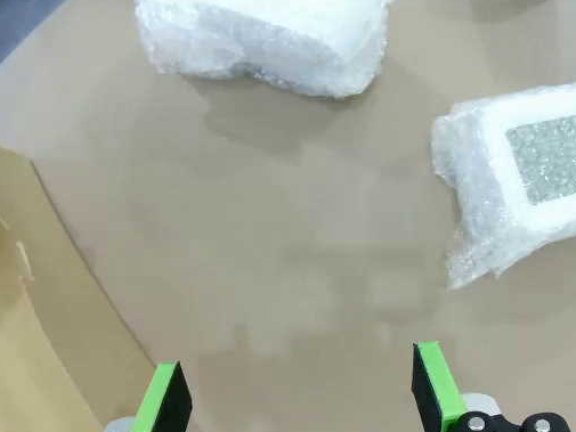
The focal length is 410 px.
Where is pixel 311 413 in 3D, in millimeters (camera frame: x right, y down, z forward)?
(14, 120, 232)

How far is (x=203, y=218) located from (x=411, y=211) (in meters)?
0.13

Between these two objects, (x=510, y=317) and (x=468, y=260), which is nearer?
(x=468, y=260)

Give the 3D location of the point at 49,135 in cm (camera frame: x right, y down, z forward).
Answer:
(-19.7, -7.0, 30.1)

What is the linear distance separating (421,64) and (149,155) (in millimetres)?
197

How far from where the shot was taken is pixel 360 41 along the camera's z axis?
20.2cm

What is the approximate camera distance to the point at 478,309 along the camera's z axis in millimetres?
227

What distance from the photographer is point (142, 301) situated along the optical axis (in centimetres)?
26.2

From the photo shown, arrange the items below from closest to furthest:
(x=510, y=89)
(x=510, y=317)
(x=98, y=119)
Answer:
(x=510, y=317), (x=510, y=89), (x=98, y=119)

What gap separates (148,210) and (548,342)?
0.905 ft

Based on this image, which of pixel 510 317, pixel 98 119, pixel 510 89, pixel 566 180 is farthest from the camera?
pixel 98 119

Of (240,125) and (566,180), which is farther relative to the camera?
(240,125)

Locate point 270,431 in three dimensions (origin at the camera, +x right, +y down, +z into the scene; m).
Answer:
(-0.011, 0.134, 0.234)

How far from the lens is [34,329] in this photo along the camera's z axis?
0.27 meters

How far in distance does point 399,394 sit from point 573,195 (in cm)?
15.0

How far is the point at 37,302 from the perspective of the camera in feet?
0.62

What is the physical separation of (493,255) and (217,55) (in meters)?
0.18

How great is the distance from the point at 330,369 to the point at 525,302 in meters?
0.13

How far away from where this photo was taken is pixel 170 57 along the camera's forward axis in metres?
0.23

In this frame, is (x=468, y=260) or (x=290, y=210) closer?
(x=468, y=260)

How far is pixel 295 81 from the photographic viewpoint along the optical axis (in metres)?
0.24

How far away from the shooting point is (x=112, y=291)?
26.7cm

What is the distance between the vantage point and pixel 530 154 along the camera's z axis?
18.2cm
